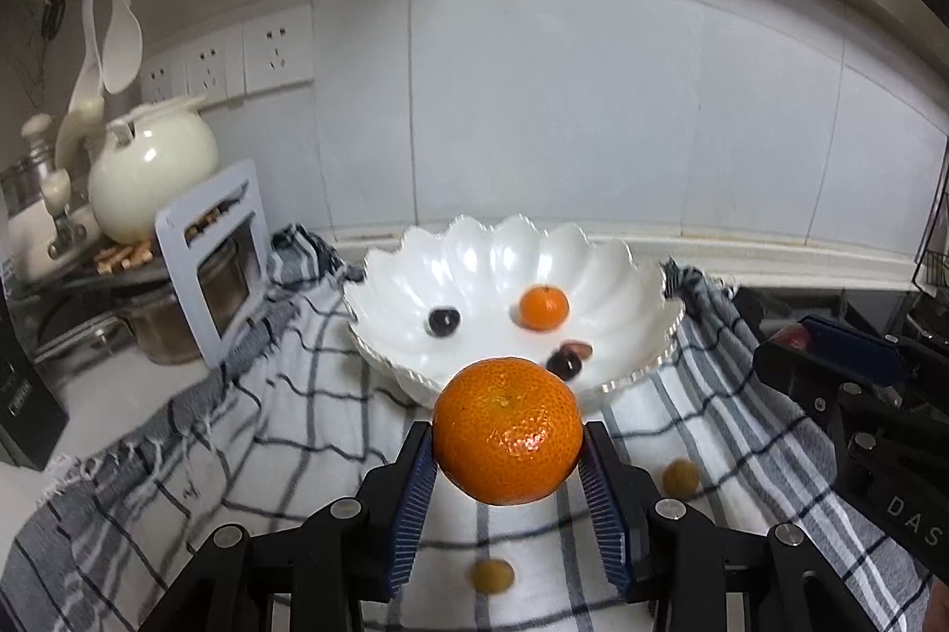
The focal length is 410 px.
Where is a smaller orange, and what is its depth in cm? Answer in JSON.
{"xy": [543, 304], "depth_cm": 37.5}
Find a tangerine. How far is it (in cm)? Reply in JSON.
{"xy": [506, 419], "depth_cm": 10.5}
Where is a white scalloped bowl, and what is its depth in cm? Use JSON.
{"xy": [476, 268], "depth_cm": 44.3}
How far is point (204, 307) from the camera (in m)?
0.288
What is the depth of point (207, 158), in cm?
30.6
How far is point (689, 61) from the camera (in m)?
0.375
